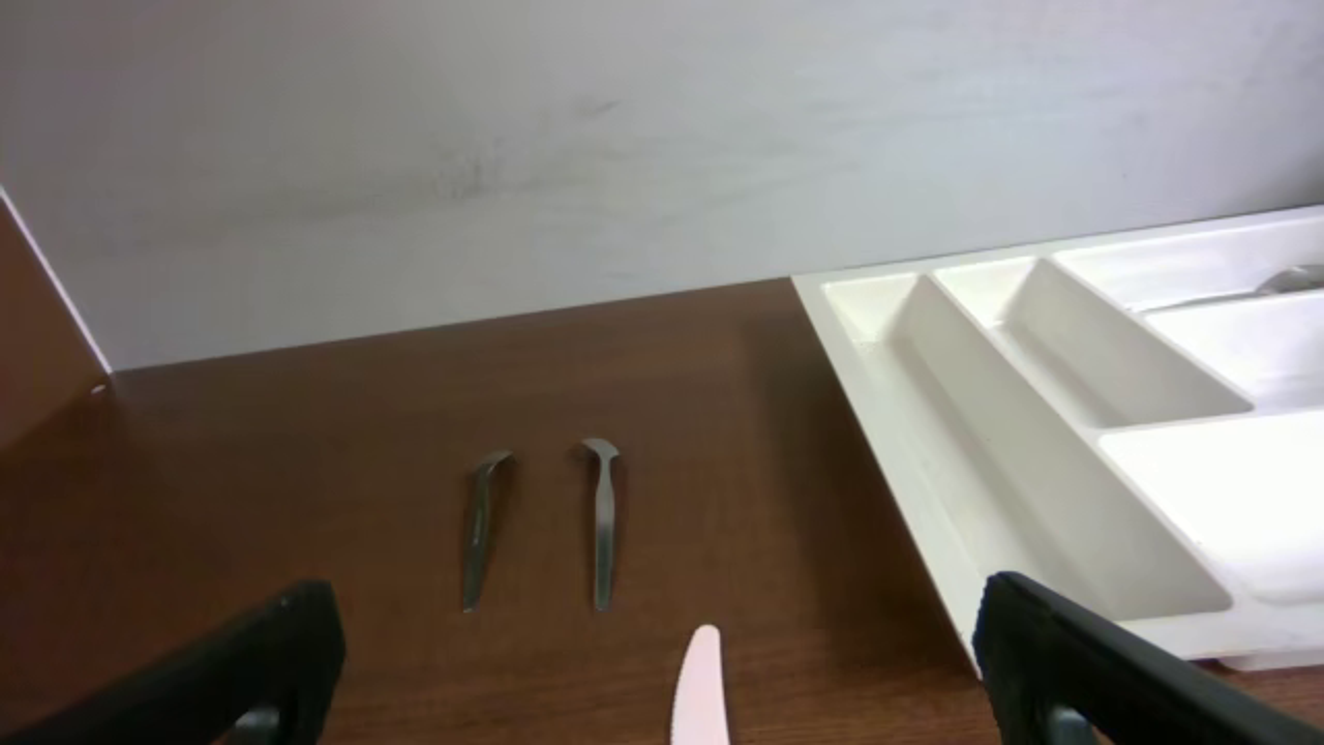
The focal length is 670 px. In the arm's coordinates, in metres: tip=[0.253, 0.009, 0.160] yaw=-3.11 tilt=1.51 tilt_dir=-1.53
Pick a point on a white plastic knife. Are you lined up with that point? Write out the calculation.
White plastic knife: pixel (700, 702)
Spot straight below the gripper: below the image
Error right in the image ~ -0.008 m
Error up in the image ~ 0.101 m
Image right, in the arm's axes = (cos(yaw), sin(yaw)) = (cos(-3.11), sin(-3.11)) = (-1.000, -0.032)
Image up, in the arm's axes = (-sin(yaw), cos(yaw)) = (0.032, -1.000)
Move = error right * image right + error up * image up = -0.008 * (-1.000, -0.032) + 0.101 * (0.032, -1.000) = (0.011, -0.101) m
Target = tip + move = (0.253, 0.009) + (0.011, -0.101) = (0.264, -0.092) m
Distance to move = sqrt(0.011**2 + (-0.101)**2) = 0.102 m
Lined up (within 0.02 m)? 0.102 >= 0.02, so no
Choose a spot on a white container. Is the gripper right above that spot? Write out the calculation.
White container: pixel (1097, 456)
Spot straight below the gripper: below the image
Error right in the image ~ 0.174 m
Error up in the image ~ 0.171 m
Image right, in the arm's axes = (cos(yaw), sin(yaw)) = (cos(-3.11), sin(-3.11)) = (-1.000, -0.032)
Image up, in the arm's axes = (-sin(yaw), cos(yaw)) = (0.032, -1.000)
Move = error right * image right + error up * image up = 0.174 * (-1.000, -0.032) + 0.171 * (0.032, -1.000) = (-0.169, -0.177) m
Target = tip + move = (0.253, 0.009) + (-0.169, -0.177) = (0.084, -0.168) m
Distance to move = sqrt((-0.169)**2 + (-0.177)**2) = 0.245 m
Lined up (within 0.02 m)? 0.245 >= 0.02, so no
